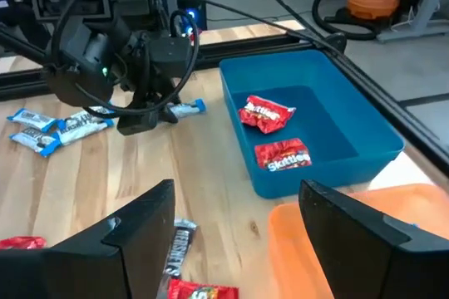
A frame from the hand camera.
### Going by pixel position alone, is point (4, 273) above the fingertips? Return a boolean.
False.

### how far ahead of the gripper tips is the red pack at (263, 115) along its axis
Around 32.8 cm.

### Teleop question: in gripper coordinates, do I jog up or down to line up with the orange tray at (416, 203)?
Down.

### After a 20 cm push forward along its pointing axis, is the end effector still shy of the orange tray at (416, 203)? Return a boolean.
False

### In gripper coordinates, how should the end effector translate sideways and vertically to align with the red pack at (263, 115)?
6.0 cm right, 4.8 cm down.

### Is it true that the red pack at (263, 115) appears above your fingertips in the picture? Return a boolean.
True.

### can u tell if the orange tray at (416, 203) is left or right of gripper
Right.

